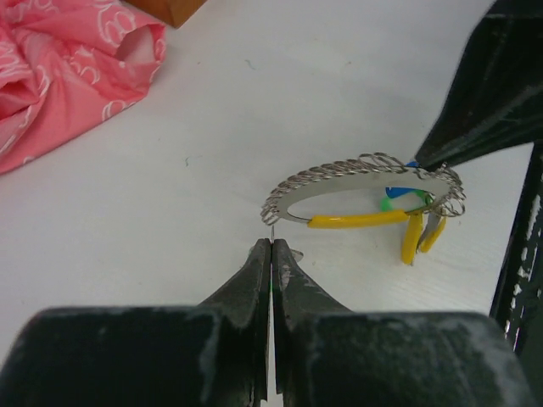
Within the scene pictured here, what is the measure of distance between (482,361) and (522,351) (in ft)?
1.029

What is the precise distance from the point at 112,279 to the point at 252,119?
203mm

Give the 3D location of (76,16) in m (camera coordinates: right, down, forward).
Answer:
(-0.198, -0.184, 0.323)

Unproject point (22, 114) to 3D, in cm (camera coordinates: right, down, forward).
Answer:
(-24.3, -8.5, 31.3)

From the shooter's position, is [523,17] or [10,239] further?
[10,239]

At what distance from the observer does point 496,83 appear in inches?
6.13

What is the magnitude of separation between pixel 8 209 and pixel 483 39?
40.3cm

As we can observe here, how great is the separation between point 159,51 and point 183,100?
0.052 meters

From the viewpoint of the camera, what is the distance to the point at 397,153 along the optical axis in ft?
1.073

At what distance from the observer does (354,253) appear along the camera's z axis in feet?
0.964

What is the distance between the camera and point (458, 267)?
0.288 metres

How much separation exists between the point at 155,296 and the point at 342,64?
1.002ft

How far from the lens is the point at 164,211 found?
1.025 ft

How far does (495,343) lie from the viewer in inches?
1.23

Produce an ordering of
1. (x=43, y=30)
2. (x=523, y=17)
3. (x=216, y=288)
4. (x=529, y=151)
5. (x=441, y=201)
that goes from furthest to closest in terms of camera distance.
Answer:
(x=43, y=30)
(x=529, y=151)
(x=216, y=288)
(x=441, y=201)
(x=523, y=17)

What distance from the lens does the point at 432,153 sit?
7.17 inches

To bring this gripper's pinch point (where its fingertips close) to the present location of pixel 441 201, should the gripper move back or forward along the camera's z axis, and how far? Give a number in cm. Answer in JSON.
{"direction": "forward", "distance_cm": 7.2}

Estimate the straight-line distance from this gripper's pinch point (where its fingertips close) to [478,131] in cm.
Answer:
11.2

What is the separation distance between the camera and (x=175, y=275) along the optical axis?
0.291 meters

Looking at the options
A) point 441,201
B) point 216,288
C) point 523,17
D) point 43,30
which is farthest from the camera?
point 43,30

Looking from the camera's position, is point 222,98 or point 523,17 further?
point 222,98

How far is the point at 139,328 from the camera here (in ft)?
0.105

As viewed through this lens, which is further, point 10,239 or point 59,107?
point 59,107

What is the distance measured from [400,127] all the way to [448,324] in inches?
13.23

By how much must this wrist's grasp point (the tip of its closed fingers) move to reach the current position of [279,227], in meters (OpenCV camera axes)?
(0.005, 0.003, 0.155)

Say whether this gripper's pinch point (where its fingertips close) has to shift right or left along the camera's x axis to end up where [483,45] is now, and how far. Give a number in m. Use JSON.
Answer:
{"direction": "right", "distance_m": 0.105}

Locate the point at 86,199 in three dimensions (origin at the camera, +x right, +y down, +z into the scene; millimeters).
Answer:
(-185, -3, 318)
